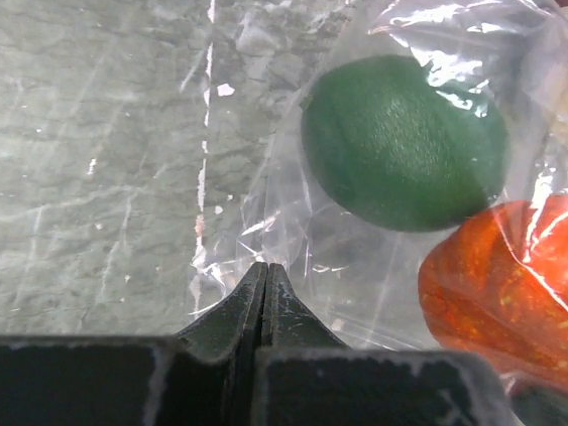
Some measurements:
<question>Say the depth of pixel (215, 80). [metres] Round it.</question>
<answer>The depth is 0.20 m.</answer>
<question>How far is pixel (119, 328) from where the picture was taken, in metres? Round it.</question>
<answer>The camera is 0.17 m from pixel (119, 328).</answer>
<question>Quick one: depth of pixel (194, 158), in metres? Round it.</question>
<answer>0.19 m from the camera.</answer>
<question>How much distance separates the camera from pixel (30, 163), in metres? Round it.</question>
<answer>Its depth is about 0.15 m.</answer>
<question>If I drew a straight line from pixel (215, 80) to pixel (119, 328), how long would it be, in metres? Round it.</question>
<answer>0.12 m</answer>
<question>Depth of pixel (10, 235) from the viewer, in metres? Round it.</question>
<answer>Pixel (10, 235) sits about 0.15 m away.</answer>
